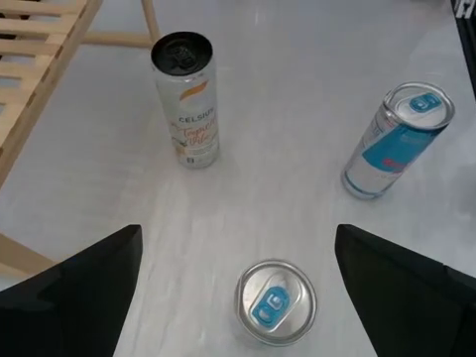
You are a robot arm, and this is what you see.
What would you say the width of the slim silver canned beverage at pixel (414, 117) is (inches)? Probably around 2.0 inches.
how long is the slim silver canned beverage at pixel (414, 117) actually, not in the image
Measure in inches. About 5.3 inches, I think.
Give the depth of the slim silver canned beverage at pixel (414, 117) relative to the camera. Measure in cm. Estimated at 25.8 centimetres.
